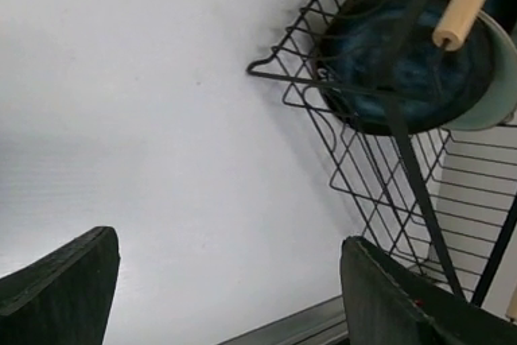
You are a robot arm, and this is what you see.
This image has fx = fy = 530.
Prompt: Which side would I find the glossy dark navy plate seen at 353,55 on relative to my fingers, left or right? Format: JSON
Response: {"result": "right"}

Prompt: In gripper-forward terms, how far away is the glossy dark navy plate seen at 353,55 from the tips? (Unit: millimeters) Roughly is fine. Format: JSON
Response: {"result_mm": 351}

